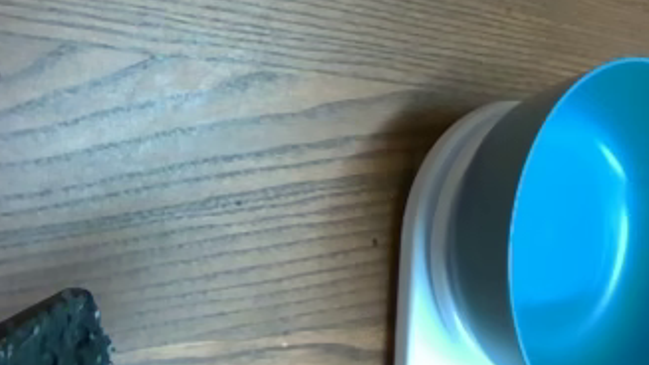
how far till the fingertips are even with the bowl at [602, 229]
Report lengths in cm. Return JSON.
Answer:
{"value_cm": 22.7}
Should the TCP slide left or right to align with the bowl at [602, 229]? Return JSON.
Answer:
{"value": "right"}
